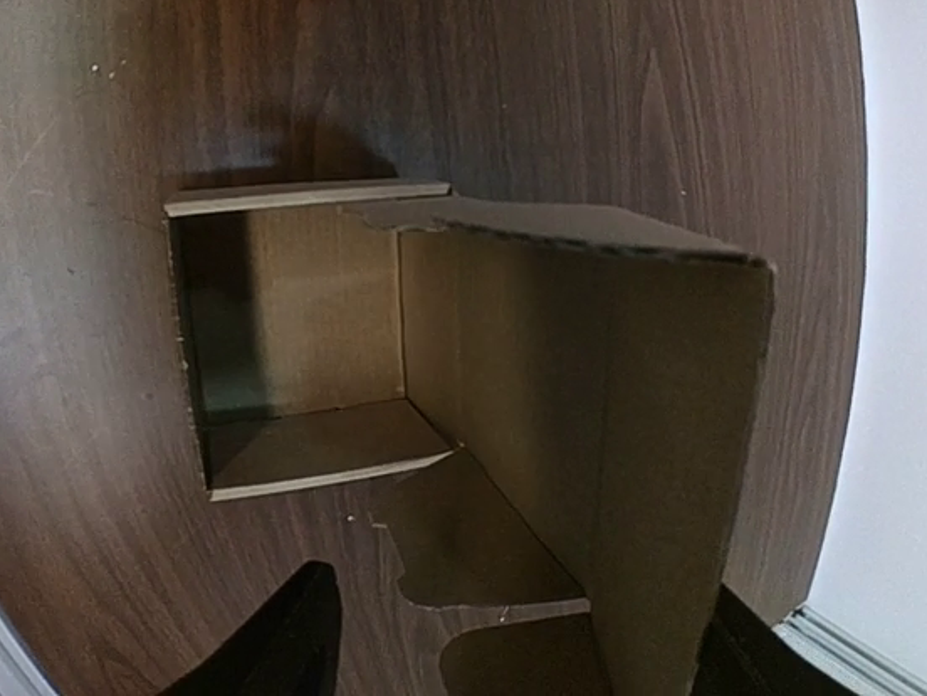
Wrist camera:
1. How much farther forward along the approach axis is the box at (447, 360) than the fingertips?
11.3 cm along the approach axis.
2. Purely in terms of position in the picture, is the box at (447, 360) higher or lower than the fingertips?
The box at (447, 360) is higher in the picture.
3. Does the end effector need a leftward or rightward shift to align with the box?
I'd say left.
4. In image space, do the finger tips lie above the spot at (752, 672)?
Yes.
